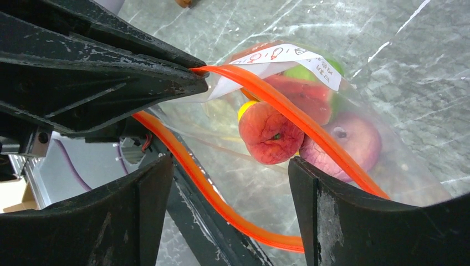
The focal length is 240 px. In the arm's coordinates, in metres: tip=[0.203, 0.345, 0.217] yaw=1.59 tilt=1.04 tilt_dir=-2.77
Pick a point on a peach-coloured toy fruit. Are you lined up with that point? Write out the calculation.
Peach-coloured toy fruit: at (269, 133)
Where the gripper would land if it went straight down: (282, 157)
Offset right in the image ~ -0.009 m
Offset up in the image ~ 0.022 m
Image right, in the arm's axes = (cos(yaw), sin(yaw)) = (cos(1.59), sin(1.59)) = (-0.019, 1.000)
Image up, in the arm's axes = (-sin(yaw), cos(yaw)) = (-1.000, -0.019)
Move = offset right * image right + offset up * image up = -0.009 * (-0.019, 1.000) + 0.022 * (-1.000, -0.019) = (-0.022, -0.009) m
Goal = tip + move = (0.203, 0.345) + (-0.022, -0.009) = (0.181, 0.336) m
Length of the move = sqrt((-0.022)**2 + (-0.009)**2) = 0.024 m
Lined up (within 0.02 m)? 0.024 >= 0.02, so no
